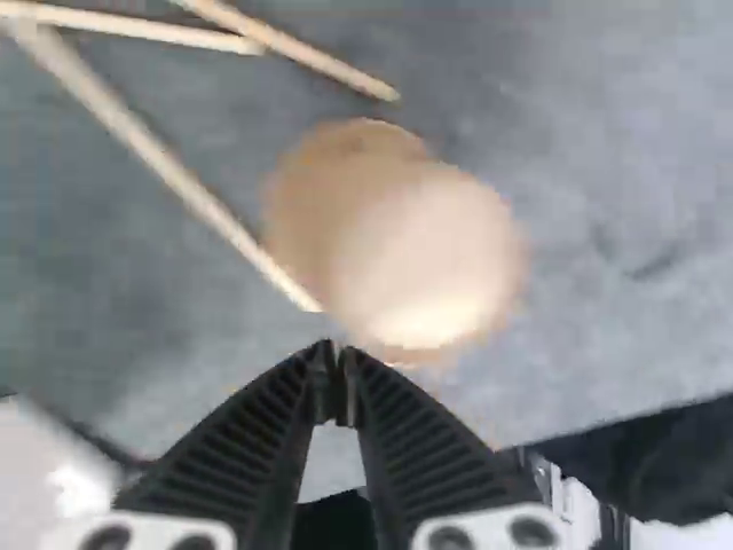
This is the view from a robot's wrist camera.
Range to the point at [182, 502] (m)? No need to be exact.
around 0.08 metres
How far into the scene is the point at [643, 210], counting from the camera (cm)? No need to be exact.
around 25 centimetres
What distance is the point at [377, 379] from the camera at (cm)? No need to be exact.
around 12 centimetres
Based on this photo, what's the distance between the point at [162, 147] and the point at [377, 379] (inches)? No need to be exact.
around 5 inches
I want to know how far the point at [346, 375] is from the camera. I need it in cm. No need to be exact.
around 12 centimetres
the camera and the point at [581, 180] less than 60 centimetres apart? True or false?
true
